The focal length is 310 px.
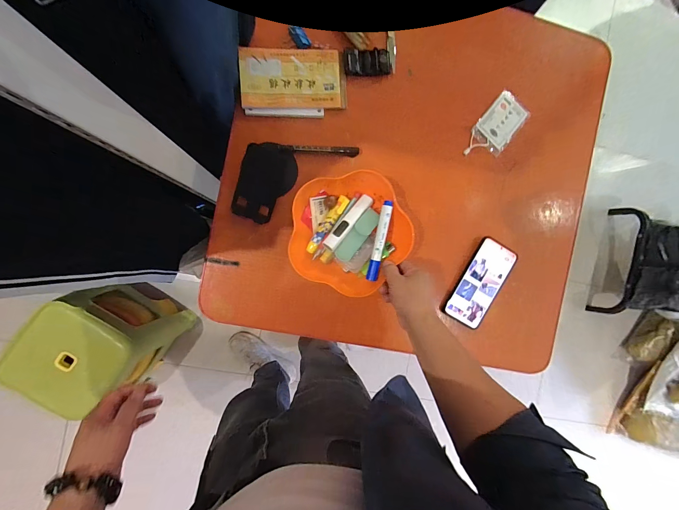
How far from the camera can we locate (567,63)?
1.935ft

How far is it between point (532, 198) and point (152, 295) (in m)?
1.160

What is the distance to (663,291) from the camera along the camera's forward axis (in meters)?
1.118

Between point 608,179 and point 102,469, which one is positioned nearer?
point 102,469

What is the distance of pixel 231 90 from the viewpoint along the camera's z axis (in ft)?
1.581

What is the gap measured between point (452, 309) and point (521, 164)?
30.8 centimetres

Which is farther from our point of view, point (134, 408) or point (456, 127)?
point (456, 127)

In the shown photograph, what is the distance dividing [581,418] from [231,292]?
1.671 meters

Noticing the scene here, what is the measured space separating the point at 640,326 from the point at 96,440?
6.014 ft

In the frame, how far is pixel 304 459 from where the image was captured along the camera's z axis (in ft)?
1.313

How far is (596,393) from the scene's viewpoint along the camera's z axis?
53.18 inches

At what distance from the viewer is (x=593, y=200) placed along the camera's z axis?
4.803ft

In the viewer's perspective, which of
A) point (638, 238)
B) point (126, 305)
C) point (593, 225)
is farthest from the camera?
point (593, 225)

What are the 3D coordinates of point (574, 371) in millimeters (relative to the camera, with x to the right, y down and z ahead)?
(1056, 523, 1376)

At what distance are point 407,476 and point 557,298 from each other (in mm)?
533

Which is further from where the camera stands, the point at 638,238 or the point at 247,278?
the point at 638,238

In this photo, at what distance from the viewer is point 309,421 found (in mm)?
464

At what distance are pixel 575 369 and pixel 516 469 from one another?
1443 mm

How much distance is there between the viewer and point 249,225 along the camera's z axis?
0.509 m

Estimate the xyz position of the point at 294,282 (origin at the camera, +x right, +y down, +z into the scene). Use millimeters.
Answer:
(-79, 48, 534)

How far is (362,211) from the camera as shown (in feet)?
1.629

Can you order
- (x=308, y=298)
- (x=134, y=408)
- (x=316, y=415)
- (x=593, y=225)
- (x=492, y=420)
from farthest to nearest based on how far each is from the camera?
(x=593, y=225) → (x=308, y=298) → (x=316, y=415) → (x=134, y=408) → (x=492, y=420)

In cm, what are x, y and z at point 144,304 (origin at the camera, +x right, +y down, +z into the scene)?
(-62.4, 15.9, 98.1)
